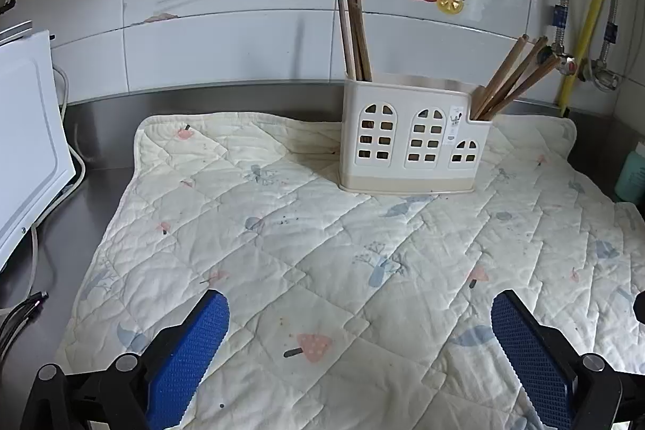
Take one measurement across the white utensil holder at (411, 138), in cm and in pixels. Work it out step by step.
Real size ≈ 15.8 cm
Edges: (411, 193), (419, 76)
Size in pixels = √((419 - 411)² + (193 - 76)²) = 117 px
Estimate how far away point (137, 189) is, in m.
0.38
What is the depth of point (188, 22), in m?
0.38
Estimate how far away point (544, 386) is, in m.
0.07
